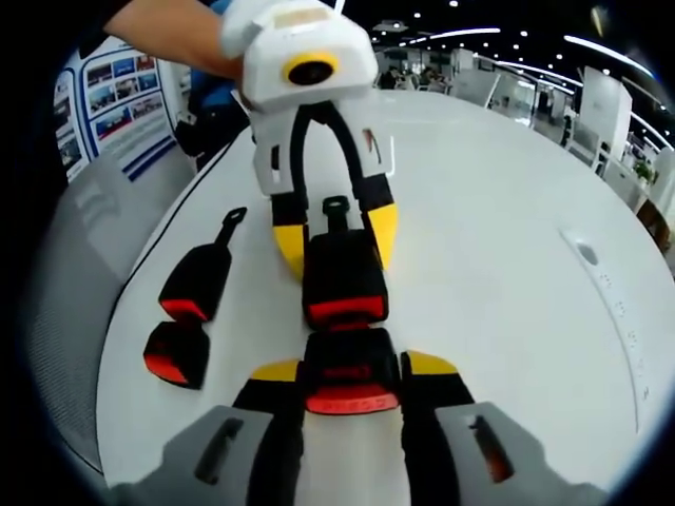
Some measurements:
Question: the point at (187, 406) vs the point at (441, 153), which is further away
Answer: The point at (441, 153).

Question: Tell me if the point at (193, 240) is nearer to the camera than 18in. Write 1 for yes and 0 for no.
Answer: 1

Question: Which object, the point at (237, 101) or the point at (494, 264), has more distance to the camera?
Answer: The point at (237, 101).

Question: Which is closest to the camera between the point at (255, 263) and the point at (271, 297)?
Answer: The point at (271, 297).

